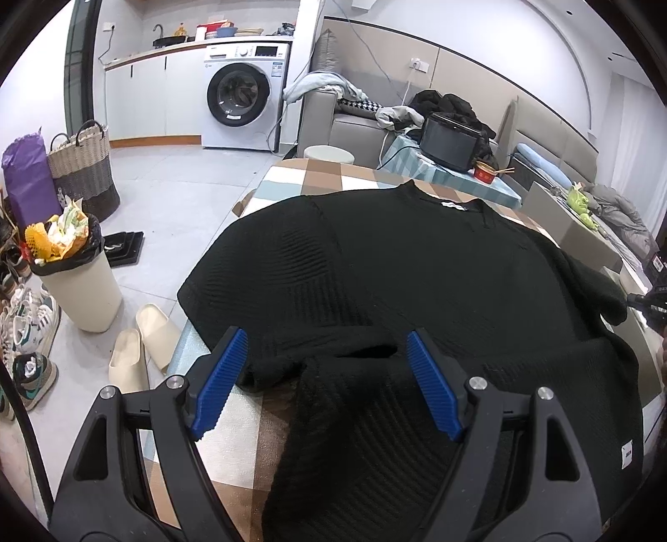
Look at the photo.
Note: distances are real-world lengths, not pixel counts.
line length the point at <282, 358> to the point at <321, 117> = 176.6 cm
camera range to the point at <282, 358> = 14.8 cm
larger camera distance the point at <227, 343> or the point at <381, 58> = The point at <381, 58>
distant one of the point at <321, 117>, the point at <339, 475> = The point at <321, 117>
